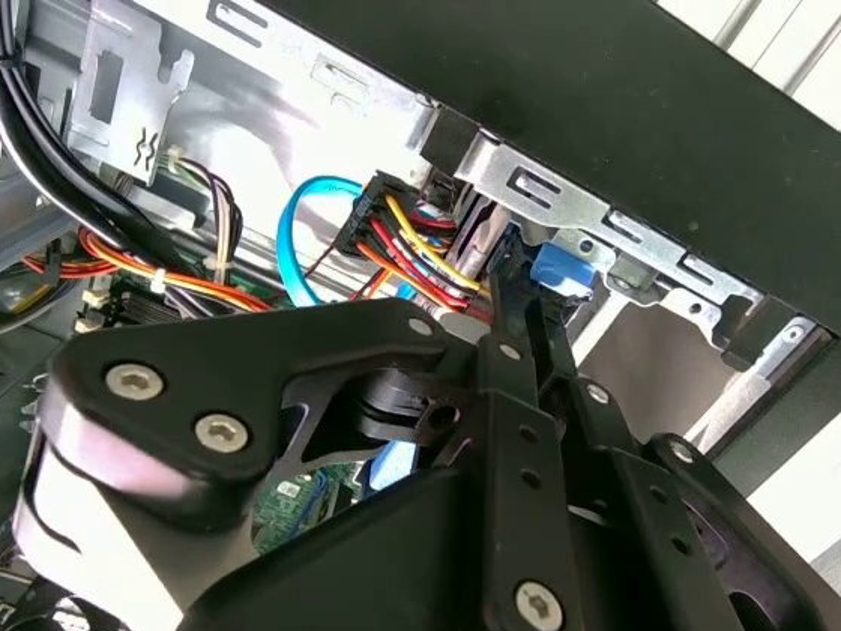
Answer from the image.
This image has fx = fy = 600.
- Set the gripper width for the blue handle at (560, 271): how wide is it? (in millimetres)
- 10mm.
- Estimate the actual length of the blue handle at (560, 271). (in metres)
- 0.017m.
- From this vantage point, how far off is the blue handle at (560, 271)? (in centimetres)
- 15.2cm.
